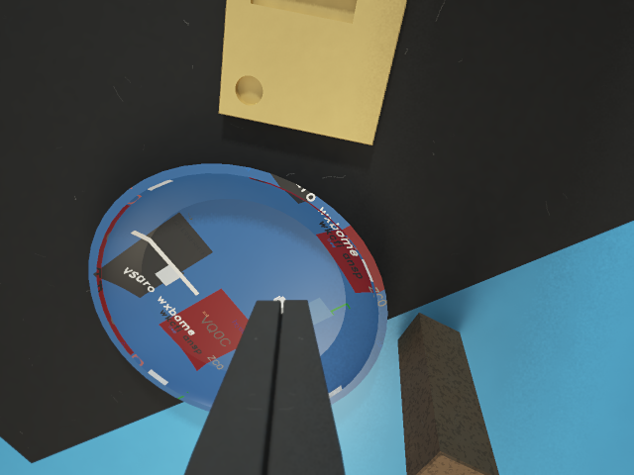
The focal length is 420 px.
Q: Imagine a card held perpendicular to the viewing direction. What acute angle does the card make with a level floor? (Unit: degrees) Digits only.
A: 27
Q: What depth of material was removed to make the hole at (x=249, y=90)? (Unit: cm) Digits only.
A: 0.4
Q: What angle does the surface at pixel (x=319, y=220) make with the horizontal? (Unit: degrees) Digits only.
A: 39
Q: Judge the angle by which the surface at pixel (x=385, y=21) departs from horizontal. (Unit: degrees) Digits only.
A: 0
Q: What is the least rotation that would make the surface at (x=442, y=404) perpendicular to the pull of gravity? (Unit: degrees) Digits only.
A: 90
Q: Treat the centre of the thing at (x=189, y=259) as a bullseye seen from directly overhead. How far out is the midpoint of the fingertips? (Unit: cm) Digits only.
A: 9.7
